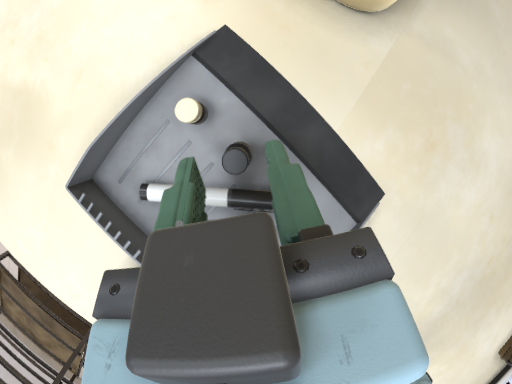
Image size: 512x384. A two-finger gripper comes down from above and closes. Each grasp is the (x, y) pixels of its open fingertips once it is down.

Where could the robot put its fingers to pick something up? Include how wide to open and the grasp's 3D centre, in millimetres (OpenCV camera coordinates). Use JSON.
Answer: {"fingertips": [[188, 135], [204, 91]], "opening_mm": 42, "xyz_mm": [-53, -70, 209]}

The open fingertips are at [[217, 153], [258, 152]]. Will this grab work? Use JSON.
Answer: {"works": true}

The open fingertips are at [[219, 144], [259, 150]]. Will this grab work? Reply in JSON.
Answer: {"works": true}

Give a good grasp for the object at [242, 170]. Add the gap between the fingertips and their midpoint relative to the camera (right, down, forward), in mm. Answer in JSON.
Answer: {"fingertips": [[215, 144], [260, 169]], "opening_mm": 39, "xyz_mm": [-14, -27, 189]}

